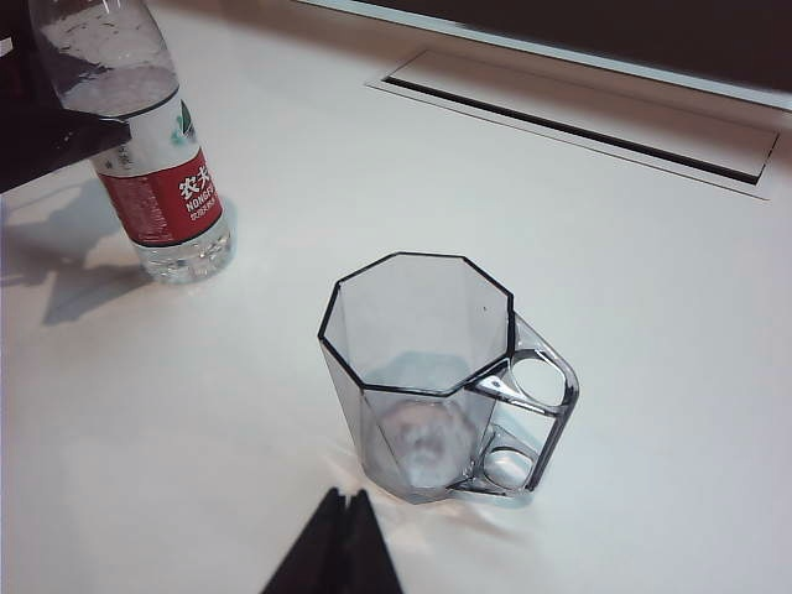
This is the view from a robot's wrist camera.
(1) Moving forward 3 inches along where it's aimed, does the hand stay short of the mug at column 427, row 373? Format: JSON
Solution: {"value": true}
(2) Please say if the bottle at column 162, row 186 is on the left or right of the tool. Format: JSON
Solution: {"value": "left"}
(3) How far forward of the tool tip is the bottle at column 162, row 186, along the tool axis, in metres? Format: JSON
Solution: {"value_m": 0.260}
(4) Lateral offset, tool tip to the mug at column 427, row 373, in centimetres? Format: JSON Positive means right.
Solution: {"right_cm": 1.8}
